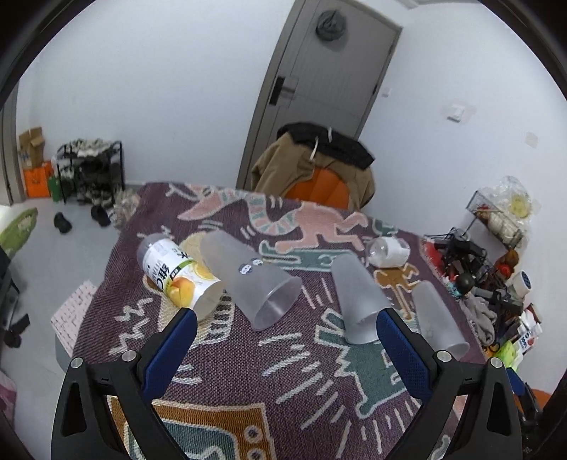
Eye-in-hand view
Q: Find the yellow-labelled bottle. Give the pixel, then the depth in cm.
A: (x=177, y=276), 23.4cm
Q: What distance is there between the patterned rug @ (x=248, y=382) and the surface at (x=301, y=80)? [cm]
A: 172.8cm
